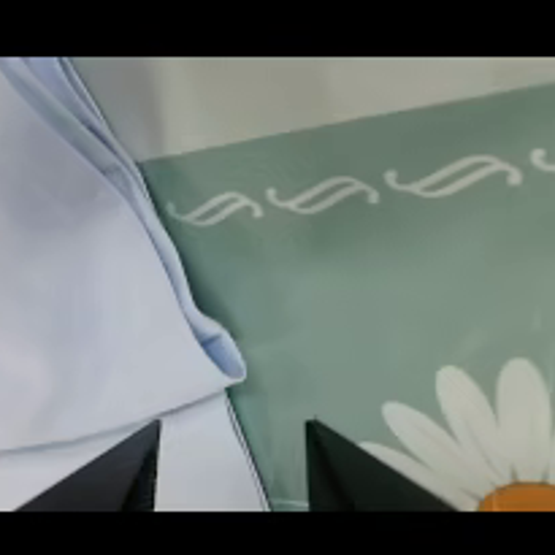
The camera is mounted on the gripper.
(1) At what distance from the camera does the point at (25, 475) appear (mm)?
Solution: 286
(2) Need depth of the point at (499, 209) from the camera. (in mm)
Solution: 170
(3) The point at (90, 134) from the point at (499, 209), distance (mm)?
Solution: 128
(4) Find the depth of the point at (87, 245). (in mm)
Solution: 222
